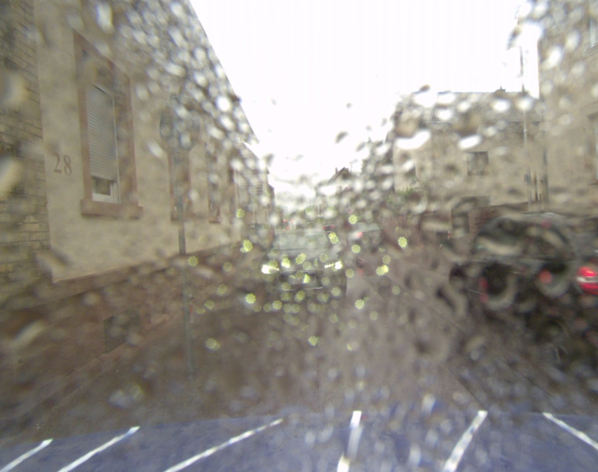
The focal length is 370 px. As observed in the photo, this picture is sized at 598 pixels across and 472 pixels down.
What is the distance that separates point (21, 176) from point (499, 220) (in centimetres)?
1213

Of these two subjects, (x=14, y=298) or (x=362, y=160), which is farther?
(x=362, y=160)

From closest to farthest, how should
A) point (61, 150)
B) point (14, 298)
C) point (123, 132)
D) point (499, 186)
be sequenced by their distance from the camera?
point (14, 298) → point (61, 150) → point (123, 132) → point (499, 186)

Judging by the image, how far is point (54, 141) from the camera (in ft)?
13.8

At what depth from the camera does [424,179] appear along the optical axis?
20.1 meters

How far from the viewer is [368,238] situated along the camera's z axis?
691 inches

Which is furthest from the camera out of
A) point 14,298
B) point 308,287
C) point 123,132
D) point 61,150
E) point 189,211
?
point 189,211

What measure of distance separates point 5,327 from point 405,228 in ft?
65.9

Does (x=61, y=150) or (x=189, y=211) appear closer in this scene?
(x=61, y=150)

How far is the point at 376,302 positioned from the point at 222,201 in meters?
6.32

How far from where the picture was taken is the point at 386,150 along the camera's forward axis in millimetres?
27230

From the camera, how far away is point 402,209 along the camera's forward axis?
22.5 metres

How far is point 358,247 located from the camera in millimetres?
17205

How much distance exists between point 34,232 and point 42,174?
24.5 inches

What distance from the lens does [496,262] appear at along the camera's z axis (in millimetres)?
4426

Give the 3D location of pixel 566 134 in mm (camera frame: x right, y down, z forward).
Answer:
(6669, -2509, 8178)

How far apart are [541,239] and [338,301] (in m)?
4.82

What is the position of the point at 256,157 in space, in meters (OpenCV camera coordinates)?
(-2.86, -6.04, 29.15)

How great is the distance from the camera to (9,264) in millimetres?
3506

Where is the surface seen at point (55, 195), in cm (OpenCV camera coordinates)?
(-237, -41, 419)

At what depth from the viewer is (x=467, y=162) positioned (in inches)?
767

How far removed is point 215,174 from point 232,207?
9.72 feet

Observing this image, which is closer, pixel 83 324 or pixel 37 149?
pixel 37 149
